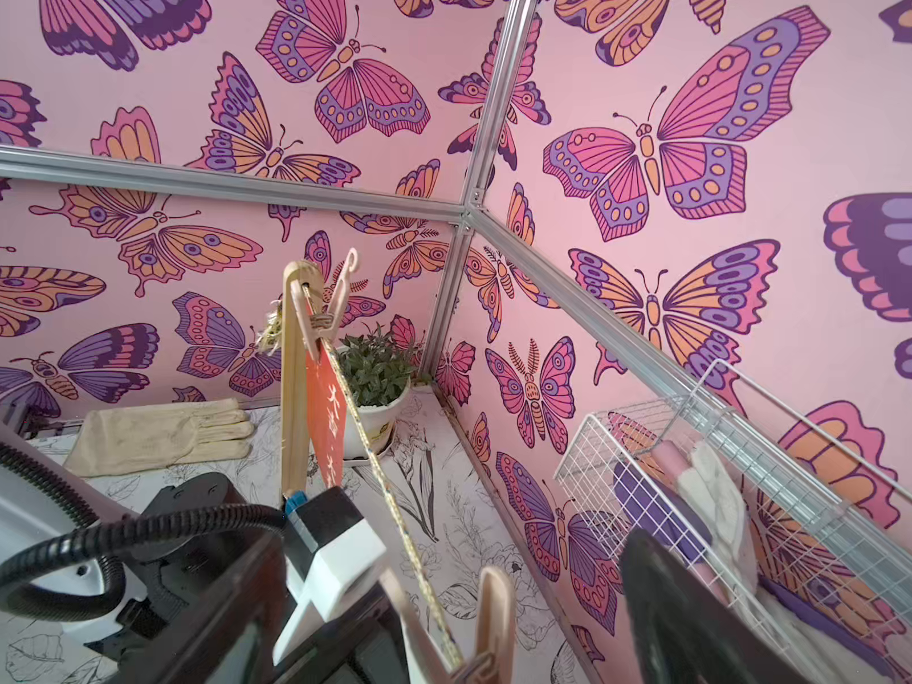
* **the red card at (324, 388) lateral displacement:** Left: 9.0 cm.
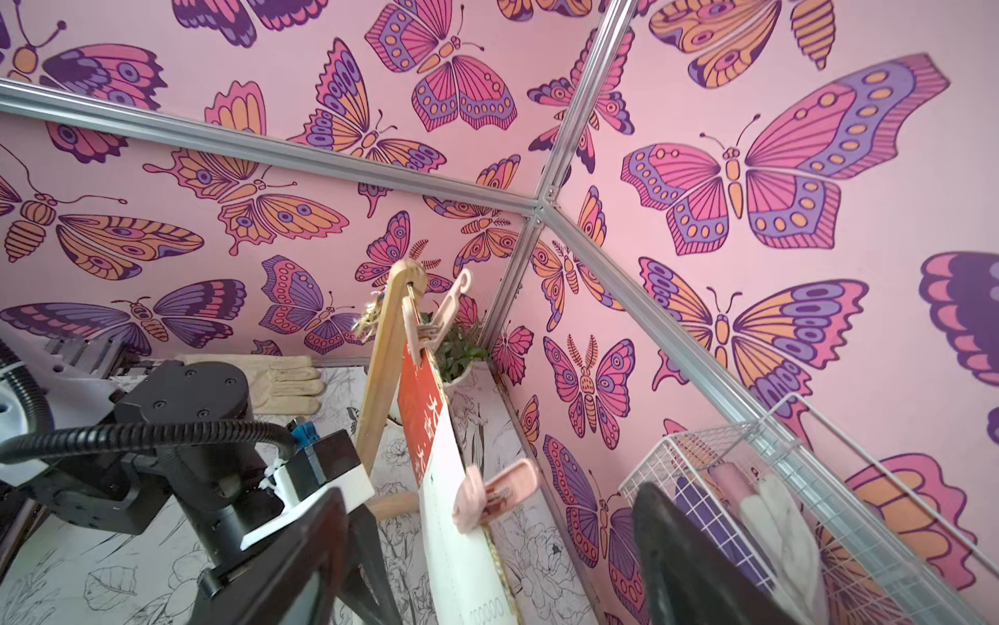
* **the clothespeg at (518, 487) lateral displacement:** Right: 1.1 cm.
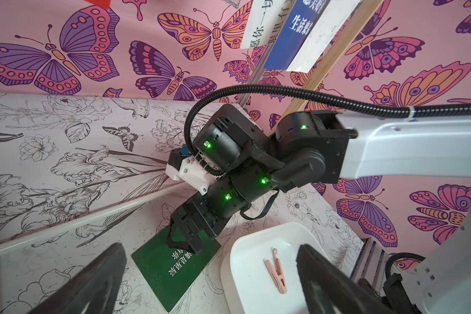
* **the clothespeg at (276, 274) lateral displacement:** Right: 13.6 cm.
